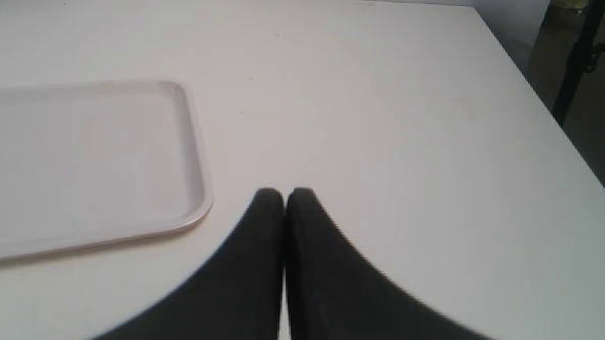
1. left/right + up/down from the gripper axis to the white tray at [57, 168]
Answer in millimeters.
Left: 164 millimeters, down: 102 millimeters.
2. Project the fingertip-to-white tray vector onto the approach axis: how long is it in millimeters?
244 millimeters.
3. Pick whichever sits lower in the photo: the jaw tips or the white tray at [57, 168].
The jaw tips.
